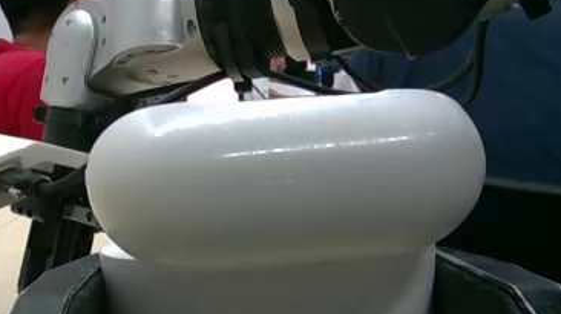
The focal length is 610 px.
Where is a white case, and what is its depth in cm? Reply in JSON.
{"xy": [279, 245], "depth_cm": 7.9}
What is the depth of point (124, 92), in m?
0.36
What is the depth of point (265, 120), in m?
0.08
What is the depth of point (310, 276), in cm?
8.7
